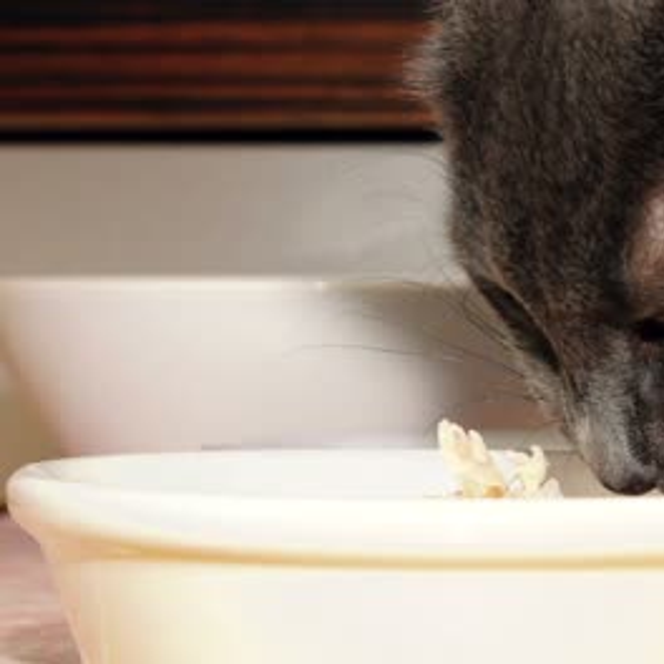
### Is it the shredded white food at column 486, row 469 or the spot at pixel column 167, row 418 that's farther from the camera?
The spot at pixel column 167, row 418 is the farther one.

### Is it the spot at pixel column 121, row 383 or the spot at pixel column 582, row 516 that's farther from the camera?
The spot at pixel column 121, row 383 is the farther one.

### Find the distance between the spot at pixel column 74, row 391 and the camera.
Roughly 0.63 meters.

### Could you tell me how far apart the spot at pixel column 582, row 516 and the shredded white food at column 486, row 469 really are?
It's about 0.07 meters.

